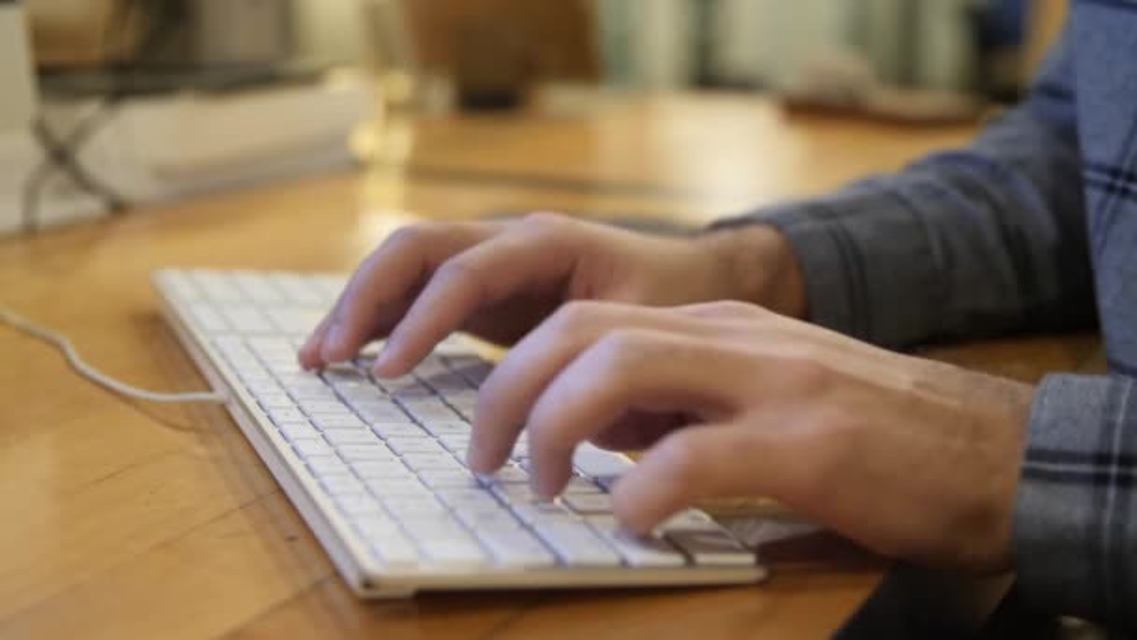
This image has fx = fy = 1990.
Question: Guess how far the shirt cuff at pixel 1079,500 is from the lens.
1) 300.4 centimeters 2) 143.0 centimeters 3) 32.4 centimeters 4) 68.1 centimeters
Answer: 4

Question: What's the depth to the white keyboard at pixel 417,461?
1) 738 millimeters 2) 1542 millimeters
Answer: 1

